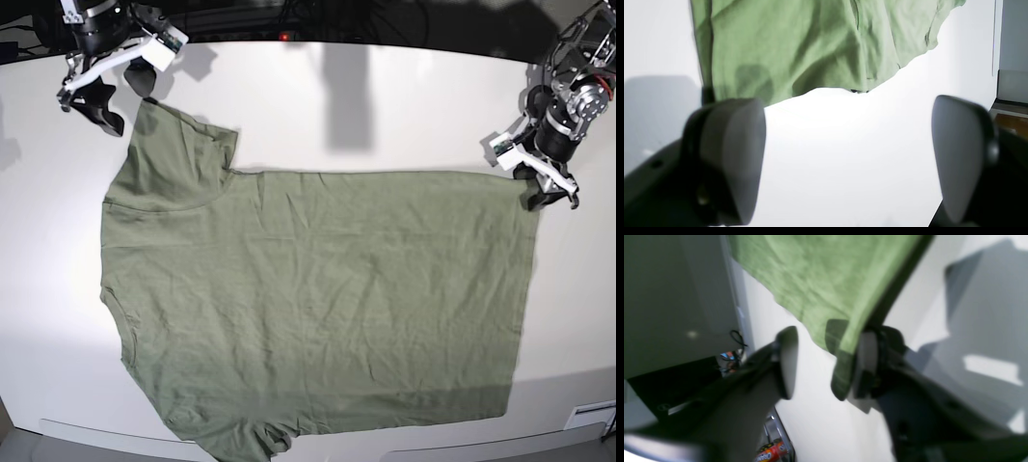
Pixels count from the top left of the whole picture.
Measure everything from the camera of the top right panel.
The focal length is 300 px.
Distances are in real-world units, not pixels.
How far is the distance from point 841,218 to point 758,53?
0.791ft

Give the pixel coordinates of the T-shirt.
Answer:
(810,12)

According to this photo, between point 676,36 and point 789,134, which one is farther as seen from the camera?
point 789,134

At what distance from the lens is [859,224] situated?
41.0cm

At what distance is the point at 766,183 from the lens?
10.14 inches

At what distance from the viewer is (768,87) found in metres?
0.230

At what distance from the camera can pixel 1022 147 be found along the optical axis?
73mm

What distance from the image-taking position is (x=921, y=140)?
50.1cm

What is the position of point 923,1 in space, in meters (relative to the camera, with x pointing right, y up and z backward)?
(0.131, 0.148, -0.396)

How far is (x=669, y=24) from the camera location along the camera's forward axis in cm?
17.4

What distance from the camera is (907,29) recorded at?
374 mm

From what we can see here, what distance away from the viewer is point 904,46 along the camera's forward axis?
376mm

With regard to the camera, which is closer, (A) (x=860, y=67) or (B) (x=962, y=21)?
(A) (x=860, y=67)

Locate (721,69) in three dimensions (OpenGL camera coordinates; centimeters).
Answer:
(-6.6, 2.7, -19.7)

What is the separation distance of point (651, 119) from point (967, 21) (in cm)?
53.0

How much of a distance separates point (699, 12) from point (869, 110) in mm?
219

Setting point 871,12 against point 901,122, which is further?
point 901,122

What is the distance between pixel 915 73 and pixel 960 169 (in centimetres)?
35.4
